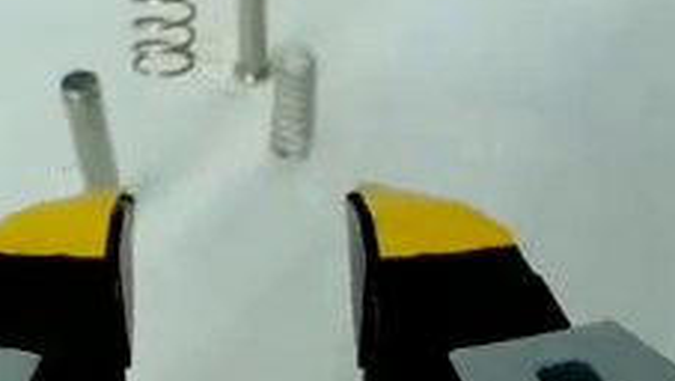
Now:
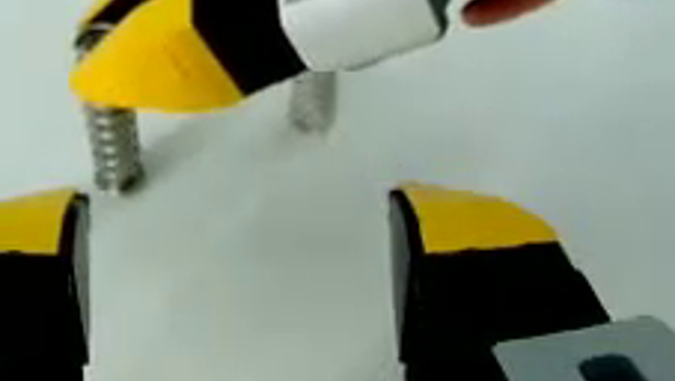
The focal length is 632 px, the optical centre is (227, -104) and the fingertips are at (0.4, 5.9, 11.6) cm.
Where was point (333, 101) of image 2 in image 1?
[313, 124]
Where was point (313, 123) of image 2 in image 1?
[293, 149]
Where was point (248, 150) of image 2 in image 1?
[230, 173]
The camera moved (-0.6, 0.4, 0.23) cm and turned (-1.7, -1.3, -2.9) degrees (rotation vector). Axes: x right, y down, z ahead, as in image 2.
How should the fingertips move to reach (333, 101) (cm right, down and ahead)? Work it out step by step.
Same point in image 1: (313, 124)
Lens distortion: too large to triangulate
Depth ≈ 22.9 cm
Right of the camera ≈ 4.0 cm
Down from the camera ≈ 7.8 cm
Offset = (right, down, depth) − fingertips = (4.0, 7.8, 22.9) − (0.4, 5.9, 11.6) = (3.6, 1.9, 11.3) cm
Is that point where the fingertips would close? no
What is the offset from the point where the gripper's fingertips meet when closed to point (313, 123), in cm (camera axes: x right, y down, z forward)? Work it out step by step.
Same point in image 1: (293, 149)
Lens distortion: too large to triangulate
Depth ≈ 21.7 cm
Right of the camera ≈ 3.1 cm
Down from the camera ≈ 8.2 cm
Offset = (right, down, depth) − fingertips = (3.1, 8.2, 21.7) − (0.4, 5.9, 11.6) = (2.7, 2.3, 10.1) cm
Is that point where the fingertips would close? no
